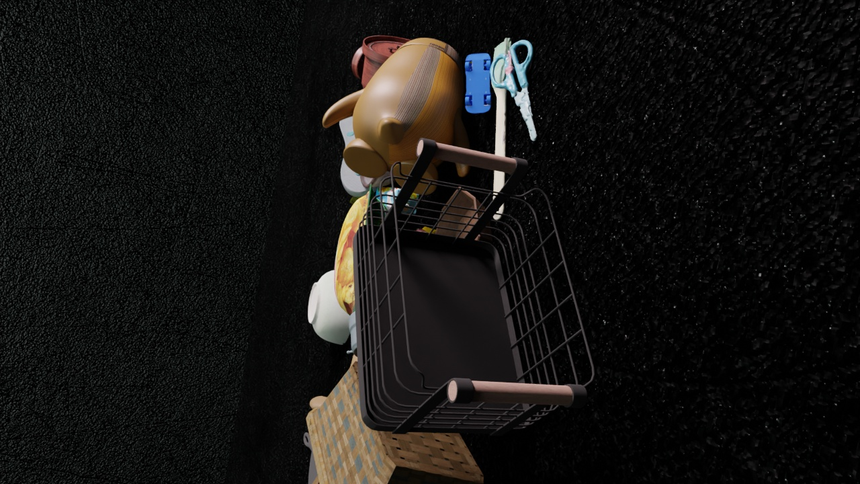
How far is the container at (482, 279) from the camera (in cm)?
54.6
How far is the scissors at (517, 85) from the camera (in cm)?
66.9
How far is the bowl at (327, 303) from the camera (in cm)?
123.6
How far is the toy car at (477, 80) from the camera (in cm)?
77.2
